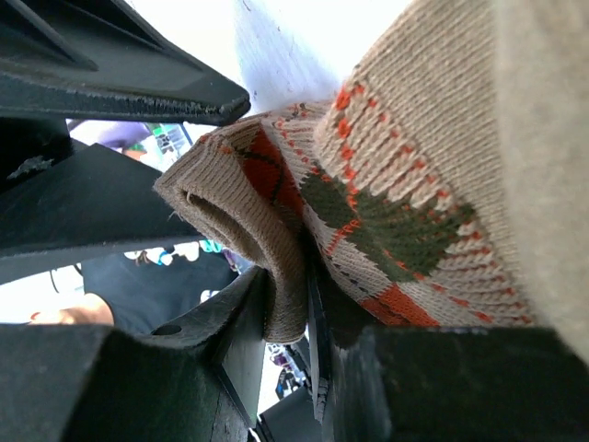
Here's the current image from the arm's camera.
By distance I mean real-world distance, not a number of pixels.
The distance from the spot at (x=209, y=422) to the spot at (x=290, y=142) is 6.4 cm.
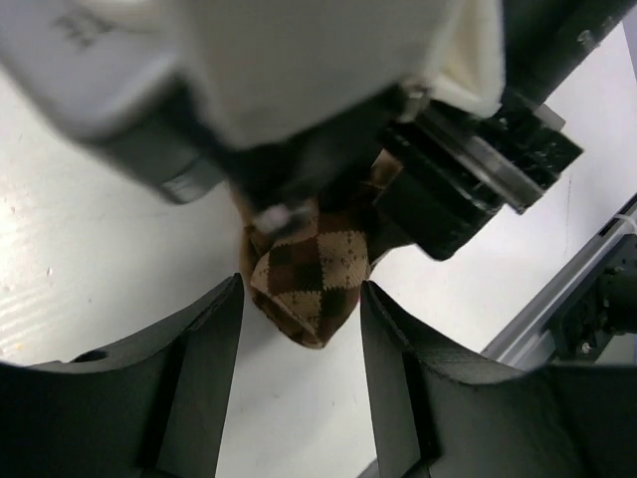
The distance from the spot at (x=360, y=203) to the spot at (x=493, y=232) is 18.4 cm.
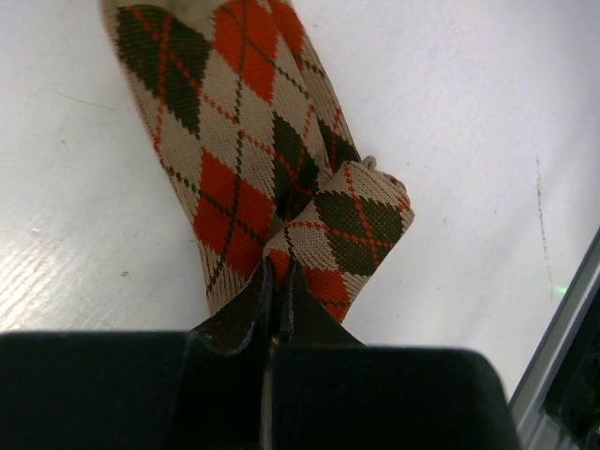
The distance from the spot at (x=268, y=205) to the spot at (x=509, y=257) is 17.2 cm.
